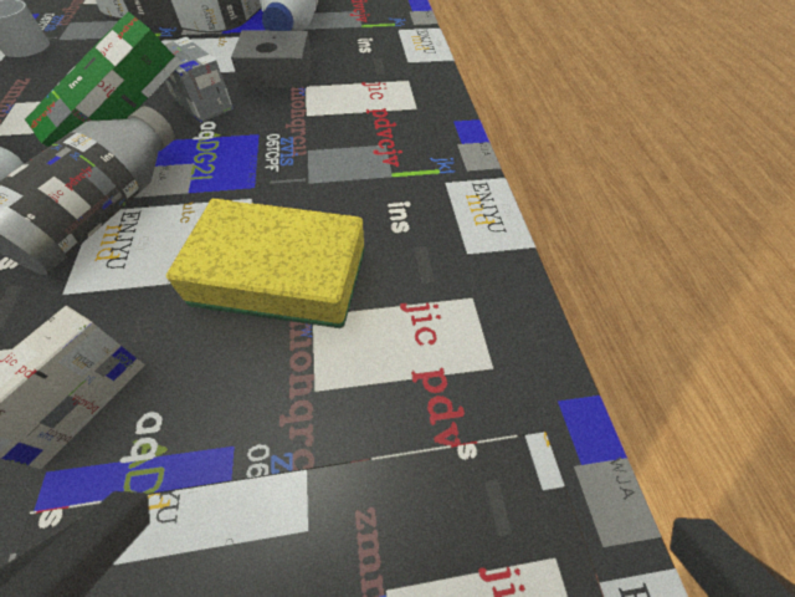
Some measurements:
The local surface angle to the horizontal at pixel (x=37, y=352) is 0°.
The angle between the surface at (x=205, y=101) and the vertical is 0°.
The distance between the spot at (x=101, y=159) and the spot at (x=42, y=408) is 7 in.
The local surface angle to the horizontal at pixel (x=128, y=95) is 90°.
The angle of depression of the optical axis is 57°.
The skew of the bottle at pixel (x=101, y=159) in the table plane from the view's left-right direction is 68°.
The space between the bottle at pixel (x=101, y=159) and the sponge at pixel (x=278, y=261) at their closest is 3 in.
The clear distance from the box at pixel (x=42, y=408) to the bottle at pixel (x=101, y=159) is 3 in.
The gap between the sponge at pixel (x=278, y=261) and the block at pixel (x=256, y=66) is 8 in.
